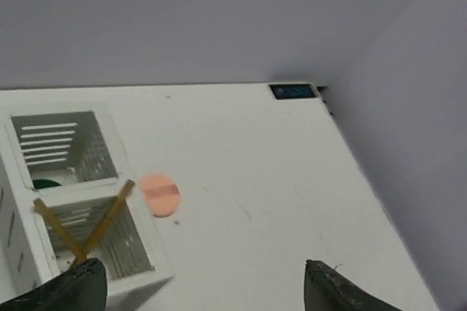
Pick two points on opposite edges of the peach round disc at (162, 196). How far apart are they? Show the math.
True size ≈ 5.8 cm
Edge pixels: (153, 174), (170, 214)
Size in pixels = √((170 − 153)² + (214 − 174)²) = 43 px
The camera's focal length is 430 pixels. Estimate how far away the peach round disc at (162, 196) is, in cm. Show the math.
Distance = focal length × true size ÷ size in pixels = 430 × 5.8 ÷ 43 = 58.0 cm
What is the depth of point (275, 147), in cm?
69.7
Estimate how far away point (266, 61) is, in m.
0.699
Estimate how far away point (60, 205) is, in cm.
35.4
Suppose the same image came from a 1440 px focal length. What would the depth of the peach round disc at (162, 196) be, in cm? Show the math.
Distance = focal length × true size ÷ size in pixels = 1440 × 5.8 ÷ 43 = 194.2 cm
